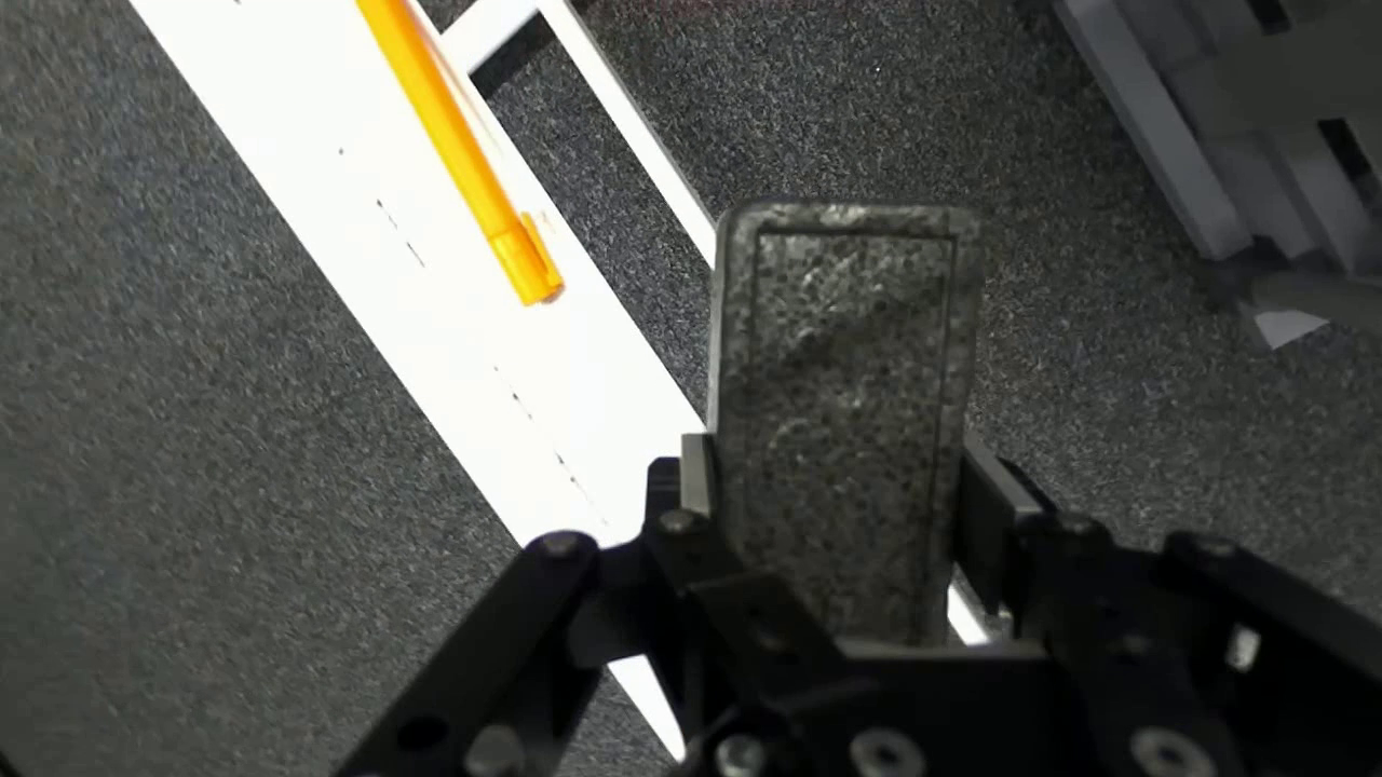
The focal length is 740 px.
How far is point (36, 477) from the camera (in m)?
1.498
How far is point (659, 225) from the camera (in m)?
1.075
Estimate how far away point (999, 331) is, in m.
1.005
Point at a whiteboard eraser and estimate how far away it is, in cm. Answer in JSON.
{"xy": [837, 368], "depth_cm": 14.9}
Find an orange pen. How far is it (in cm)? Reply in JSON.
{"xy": [464, 152], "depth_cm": 28.8}
